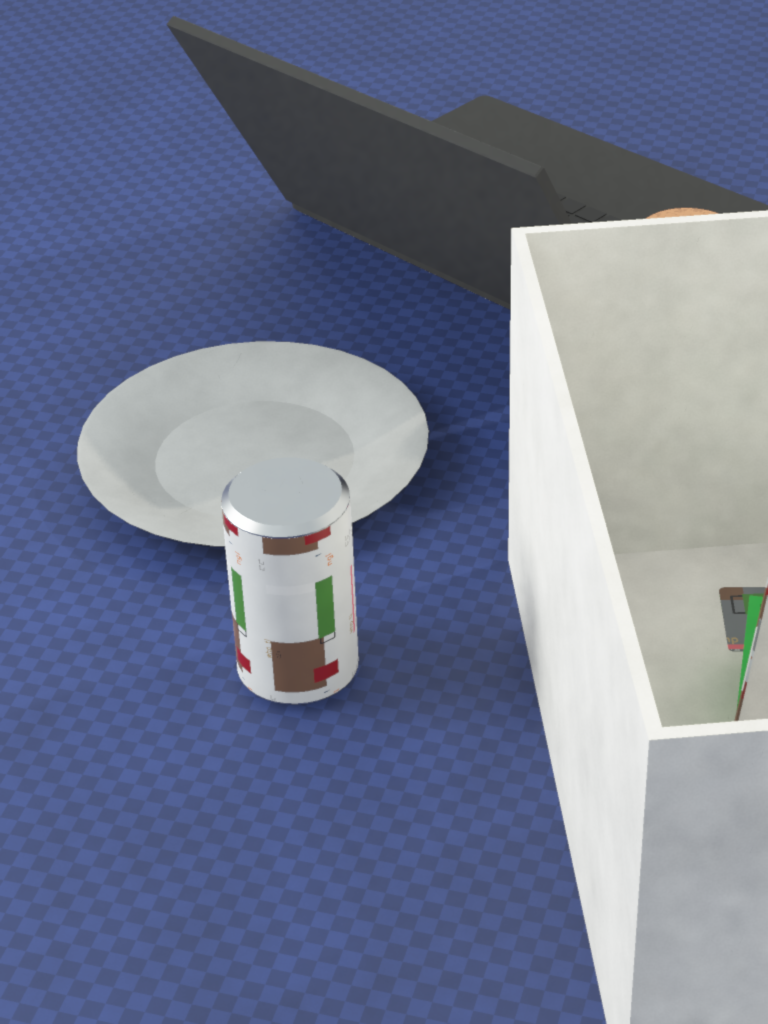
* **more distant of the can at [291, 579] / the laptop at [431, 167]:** The laptop
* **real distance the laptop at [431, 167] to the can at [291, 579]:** 0.35 m
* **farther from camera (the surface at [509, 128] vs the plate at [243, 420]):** The surface at [509, 128]
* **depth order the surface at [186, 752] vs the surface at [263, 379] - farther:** The surface at [263, 379]
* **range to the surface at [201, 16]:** 1.81 m
